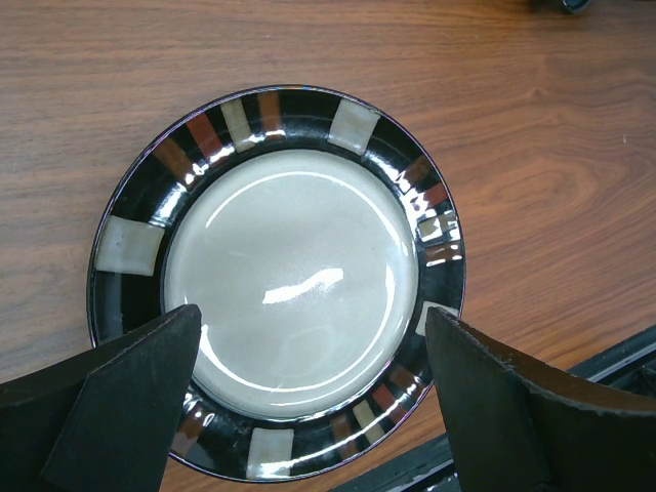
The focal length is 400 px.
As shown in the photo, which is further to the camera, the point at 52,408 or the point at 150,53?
the point at 150,53

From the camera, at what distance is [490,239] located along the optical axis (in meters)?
0.319

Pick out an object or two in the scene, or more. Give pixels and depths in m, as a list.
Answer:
- dark-rimmed plate (309, 278): 0.243 m

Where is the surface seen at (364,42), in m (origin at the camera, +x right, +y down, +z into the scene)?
(0.019, -0.134, 0.256)

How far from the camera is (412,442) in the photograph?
30.0 cm

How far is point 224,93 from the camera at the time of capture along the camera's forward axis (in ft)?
0.726

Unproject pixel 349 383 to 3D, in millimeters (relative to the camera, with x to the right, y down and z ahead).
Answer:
(9, 86, 255)

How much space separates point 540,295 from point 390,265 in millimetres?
172

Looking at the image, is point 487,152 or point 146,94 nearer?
point 146,94

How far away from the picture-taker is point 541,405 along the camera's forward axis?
0.068 m

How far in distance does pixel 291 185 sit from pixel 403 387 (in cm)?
15.0

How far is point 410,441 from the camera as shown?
300 millimetres

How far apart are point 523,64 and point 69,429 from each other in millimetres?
368

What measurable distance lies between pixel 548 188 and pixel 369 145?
19.6 centimetres

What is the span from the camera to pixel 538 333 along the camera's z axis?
35.5cm

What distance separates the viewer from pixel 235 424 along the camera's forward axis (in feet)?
0.725

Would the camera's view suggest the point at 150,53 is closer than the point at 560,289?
Yes

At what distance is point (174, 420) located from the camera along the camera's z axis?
0.403 ft
